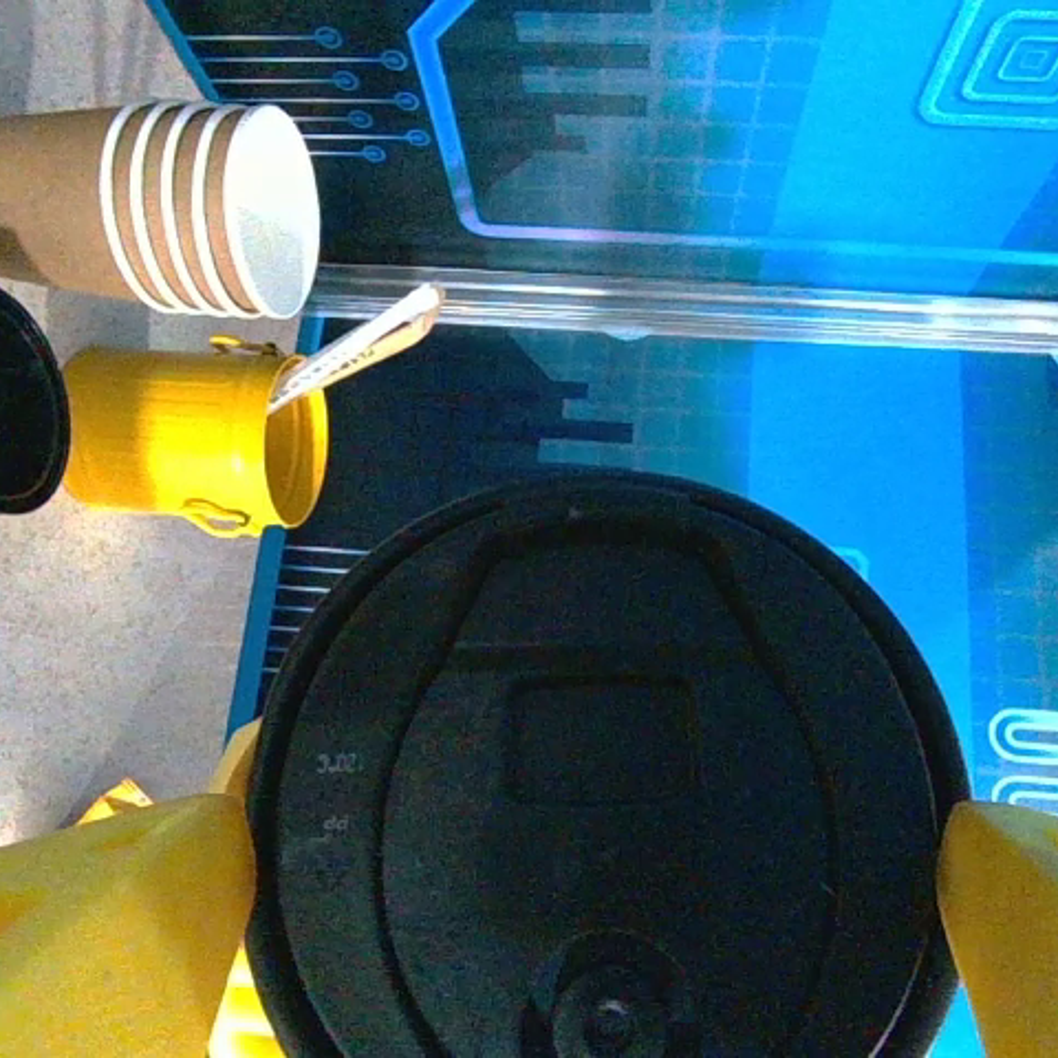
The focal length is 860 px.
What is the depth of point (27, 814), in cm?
44.1
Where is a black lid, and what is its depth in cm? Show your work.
Position in the image: (607, 783)
Edges: (256, 764), (959, 764)
Size in the image = 959 − 256 = 703 px
True size ≈ 7.8 cm
Distance = focal length × true size ÷ size in the image = 860 × 7.8 ÷ 703 = 9.5 cm
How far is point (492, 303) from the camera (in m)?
0.81
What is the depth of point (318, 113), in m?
0.63
